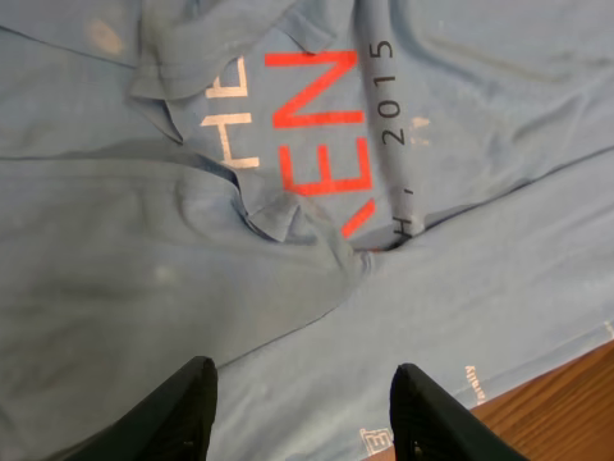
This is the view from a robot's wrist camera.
Question: I'd like the distance from the camera to the point at x=18, y=290.
Answer: From the lens, the point at x=18, y=290 is about 21.3 cm away.

Question: How much farther from the camera is the point at x=422, y=121 than the point at x=28, y=311?
Answer: Depth-wise, the point at x=422, y=121 exceeds the point at x=28, y=311 by 4.8 cm.

Question: checking depth order, the point at x=536, y=27 or the point at x=127, y=427 nearer the camera?
Answer: When the point at x=536, y=27 and the point at x=127, y=427 are compared by distance to the camera, the closer is the point at x=127, y=427.

Question: dist the point at x=536, y=27 to the point at x=18, y=290?
Answer: The point at x=18, y=290 lies at a distance from the point at x=536, y=27 of about 35.6 cm.

